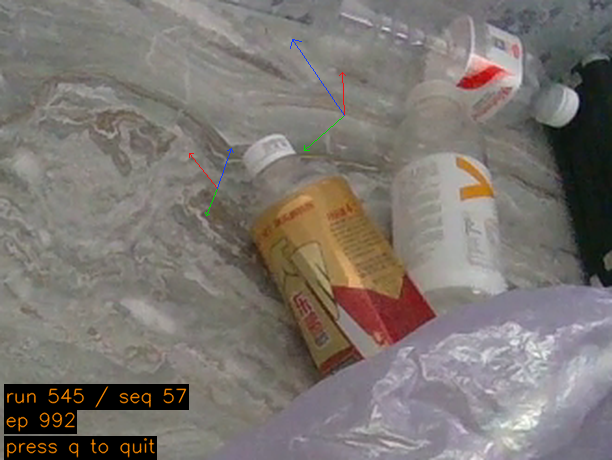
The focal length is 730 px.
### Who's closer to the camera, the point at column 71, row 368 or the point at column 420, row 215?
The point at column 71, row 368

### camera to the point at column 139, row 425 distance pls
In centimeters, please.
Roughly 36.3 centimetres

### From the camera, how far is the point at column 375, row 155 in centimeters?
Roughly 54.5 centimetres

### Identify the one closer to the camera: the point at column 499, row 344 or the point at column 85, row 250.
The point at column 499, row 344

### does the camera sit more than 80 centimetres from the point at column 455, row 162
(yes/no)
No

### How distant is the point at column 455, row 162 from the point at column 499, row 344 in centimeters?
Roughly 37.6 centimetres

